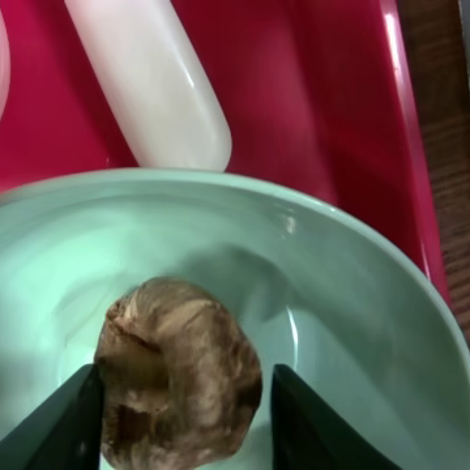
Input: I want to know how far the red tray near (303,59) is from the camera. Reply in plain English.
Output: In this image, the depth of the red tray is roughly 0.098 metres.
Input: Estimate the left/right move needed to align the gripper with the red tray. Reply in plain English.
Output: The off-center distance of the red tray from the gripper centerline is 0.027 metres right.
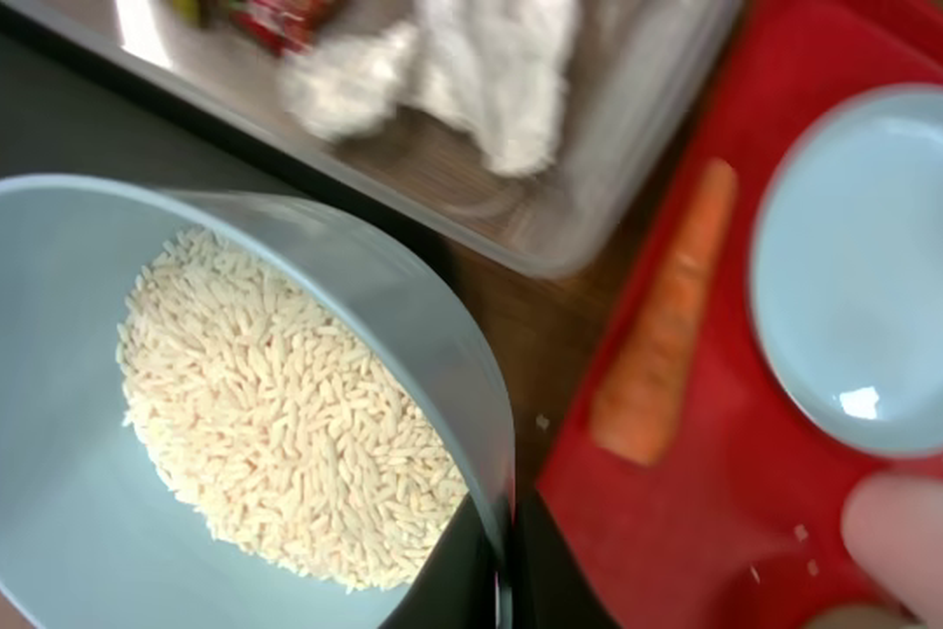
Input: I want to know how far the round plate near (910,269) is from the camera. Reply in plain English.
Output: In this image, the depth of the round plate is roughly 0.303 metres.
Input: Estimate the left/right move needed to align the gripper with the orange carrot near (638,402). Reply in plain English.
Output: The off-center distance of the orange carrot from the gripper centerline is 0.057 metres right.
